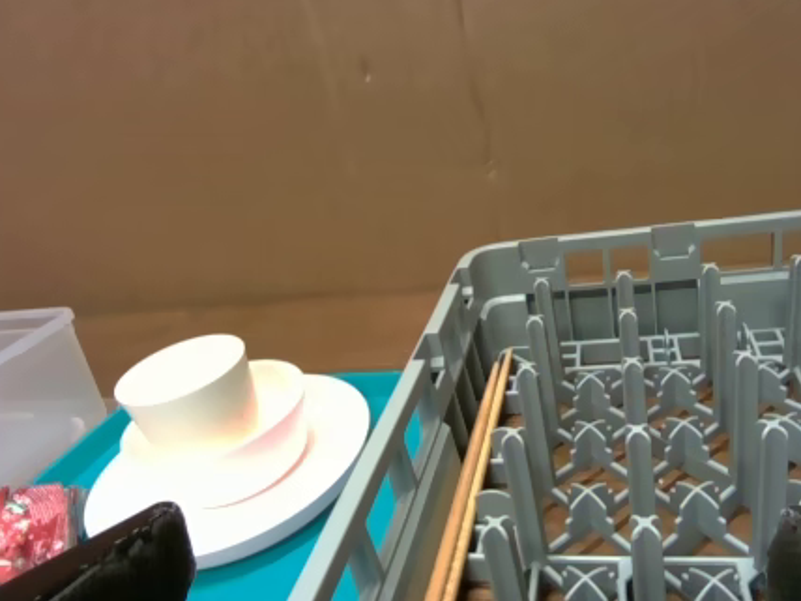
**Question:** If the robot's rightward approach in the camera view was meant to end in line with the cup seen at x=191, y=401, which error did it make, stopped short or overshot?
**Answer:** overshot

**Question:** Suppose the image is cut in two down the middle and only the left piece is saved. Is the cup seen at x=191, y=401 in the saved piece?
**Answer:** yes

